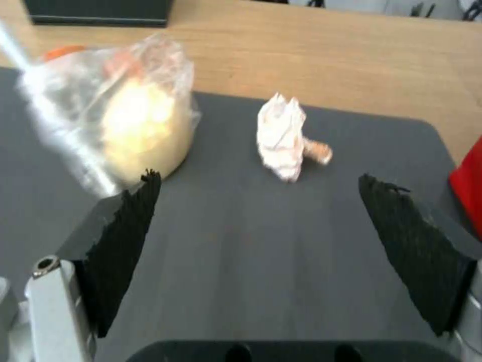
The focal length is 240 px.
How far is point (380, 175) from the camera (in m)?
0.238
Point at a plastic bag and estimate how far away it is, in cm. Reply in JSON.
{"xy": [126, 120], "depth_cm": 17.9}
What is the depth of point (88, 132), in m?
0.176
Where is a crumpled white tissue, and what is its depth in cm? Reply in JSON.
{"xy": [281, 136], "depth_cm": 20.6}
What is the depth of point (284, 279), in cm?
17.6
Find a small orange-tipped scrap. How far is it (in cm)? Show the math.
Position in the image: (317, 151)
Edges: (304, 147), (332, 157)
Span in the image = √((332 - 304)² + (157 - 147)²) = 30 px
Real span ≈ 2.7 cm
Depth = focal length · real span / span in the image = 240 · 2.7 / 30 = 21.6 cm
